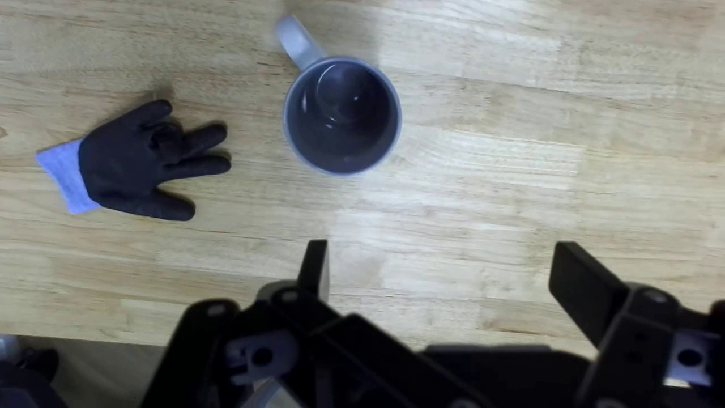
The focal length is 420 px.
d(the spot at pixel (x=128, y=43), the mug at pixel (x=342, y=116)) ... 20.7 centimetres.
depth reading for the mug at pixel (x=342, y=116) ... 40.1 centimetres.
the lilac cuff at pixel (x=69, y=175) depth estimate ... 42.6 centimetres.
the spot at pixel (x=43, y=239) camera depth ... 46.3 centimetres.
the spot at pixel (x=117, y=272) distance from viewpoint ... 48.5 centimetres.
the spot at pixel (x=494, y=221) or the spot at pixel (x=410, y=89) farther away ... The spot at pixel (x=494, y=221).
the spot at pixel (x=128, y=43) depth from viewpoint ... 38.4 centimetres.
